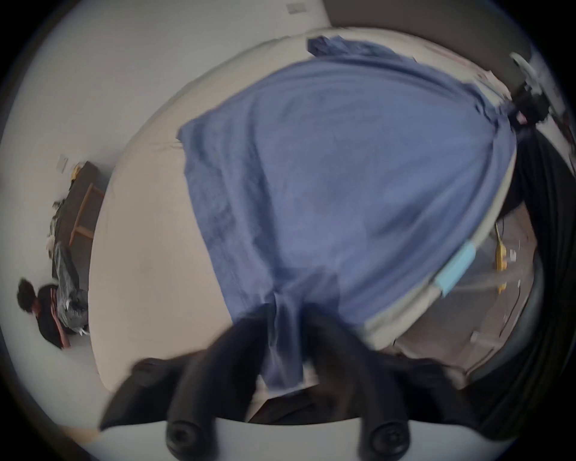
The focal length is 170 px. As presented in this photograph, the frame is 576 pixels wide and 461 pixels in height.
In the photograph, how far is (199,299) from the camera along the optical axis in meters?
0.158

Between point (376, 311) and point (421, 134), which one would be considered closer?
point (376, 311)

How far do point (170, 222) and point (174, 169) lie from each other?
12.4 centimetres

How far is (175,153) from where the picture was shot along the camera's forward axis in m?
0.297

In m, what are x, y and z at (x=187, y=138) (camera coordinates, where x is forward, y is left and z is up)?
(0.258, 0.192, 0.177)

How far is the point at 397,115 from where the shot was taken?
0.147 meters

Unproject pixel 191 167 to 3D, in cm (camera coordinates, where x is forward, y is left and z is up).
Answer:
(22.6, 15.0, 9.9)

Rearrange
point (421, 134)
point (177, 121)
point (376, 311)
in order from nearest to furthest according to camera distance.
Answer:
point (376, 311) → point (421, 134) → point (177, 121)

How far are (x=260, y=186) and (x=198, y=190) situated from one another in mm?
101

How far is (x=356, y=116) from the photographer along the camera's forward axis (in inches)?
6.32

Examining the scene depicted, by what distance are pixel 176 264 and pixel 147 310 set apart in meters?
0.098

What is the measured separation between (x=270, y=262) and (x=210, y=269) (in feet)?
0.254

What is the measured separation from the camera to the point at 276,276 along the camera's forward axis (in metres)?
0.126

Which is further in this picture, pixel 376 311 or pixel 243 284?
pixel 243 284

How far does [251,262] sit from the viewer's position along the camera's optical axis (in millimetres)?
138

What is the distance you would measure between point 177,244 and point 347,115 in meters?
0.269

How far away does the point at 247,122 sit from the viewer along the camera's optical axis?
20.4cm

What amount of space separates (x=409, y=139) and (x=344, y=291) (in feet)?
0.549

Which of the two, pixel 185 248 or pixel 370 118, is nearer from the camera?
pixel 370 118

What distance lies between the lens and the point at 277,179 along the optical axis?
164 millimetres

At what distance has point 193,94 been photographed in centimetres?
51.2

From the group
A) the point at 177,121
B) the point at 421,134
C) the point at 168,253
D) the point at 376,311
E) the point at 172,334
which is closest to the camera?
the point at 376,311

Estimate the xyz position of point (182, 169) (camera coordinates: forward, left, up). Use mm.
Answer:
(254, 188, 110)
